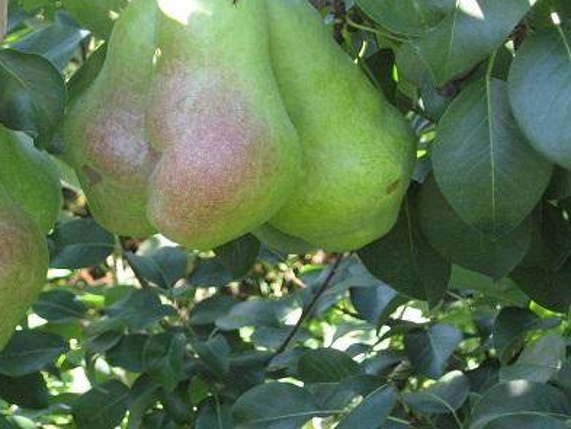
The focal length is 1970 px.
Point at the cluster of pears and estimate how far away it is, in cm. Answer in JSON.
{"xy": [236, 118], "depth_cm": 58.2}
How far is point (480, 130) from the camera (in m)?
0.644
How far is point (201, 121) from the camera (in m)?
0.583
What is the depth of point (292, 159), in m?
0.592
